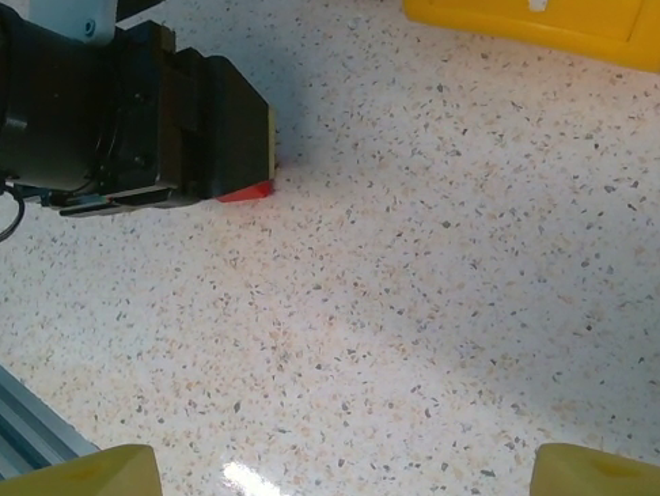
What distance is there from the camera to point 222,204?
1.014 ft

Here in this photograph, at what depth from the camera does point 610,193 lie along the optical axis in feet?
0.74

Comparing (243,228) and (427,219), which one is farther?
(243,228)

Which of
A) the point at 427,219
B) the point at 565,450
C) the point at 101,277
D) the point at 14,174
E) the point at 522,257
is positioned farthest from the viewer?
the point at 101,277

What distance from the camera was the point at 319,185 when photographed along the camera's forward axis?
0.29 metres

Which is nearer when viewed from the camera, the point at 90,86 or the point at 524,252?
the point at 90,86

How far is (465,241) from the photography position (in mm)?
246

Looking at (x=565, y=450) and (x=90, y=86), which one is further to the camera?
(x=90, y=86)

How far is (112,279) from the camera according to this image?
0.33 m

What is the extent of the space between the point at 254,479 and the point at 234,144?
15.6cm

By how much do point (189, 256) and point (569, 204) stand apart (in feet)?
0.66

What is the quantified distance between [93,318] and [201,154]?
0.526 ft

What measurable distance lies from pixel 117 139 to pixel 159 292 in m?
0.13

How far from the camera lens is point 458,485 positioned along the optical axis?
215 millimetres

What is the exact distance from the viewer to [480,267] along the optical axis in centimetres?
23.9

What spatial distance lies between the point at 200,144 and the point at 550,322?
16.3cm

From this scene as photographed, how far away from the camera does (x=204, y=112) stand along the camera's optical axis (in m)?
0.22

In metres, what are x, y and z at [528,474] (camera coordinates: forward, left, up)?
(0.205, -0.079, -0.090)

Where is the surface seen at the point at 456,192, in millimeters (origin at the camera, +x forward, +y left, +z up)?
(254, -61, 26)

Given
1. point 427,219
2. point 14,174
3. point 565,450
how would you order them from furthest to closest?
point 427,219, point 14,174, point 565,450

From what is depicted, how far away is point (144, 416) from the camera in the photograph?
0.939ft

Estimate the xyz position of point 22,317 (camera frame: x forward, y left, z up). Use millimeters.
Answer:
(347, 202, -46)

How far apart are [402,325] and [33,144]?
16.4cm
